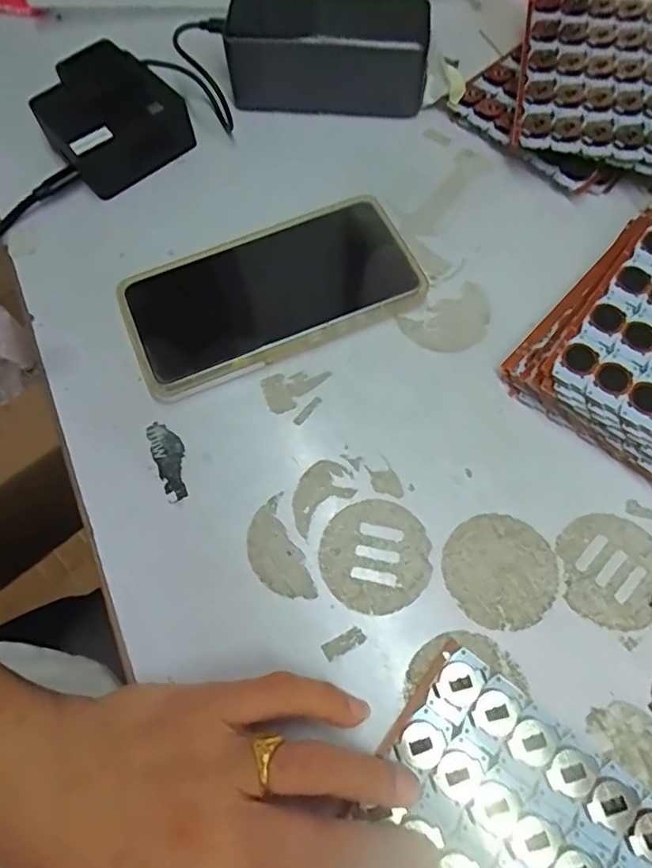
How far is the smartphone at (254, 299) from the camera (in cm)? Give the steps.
Edges: (132, 347), (405, 244)
True size across the view ≈ 16.9 cm
Size in pixels = √((405 - 132)² + (347 - 244)²) = 292 px
Focal length ≈ 560 px
Depth = focal length × true size / size in pixels = 560 × 16.9 / 292 = 32.4 cm
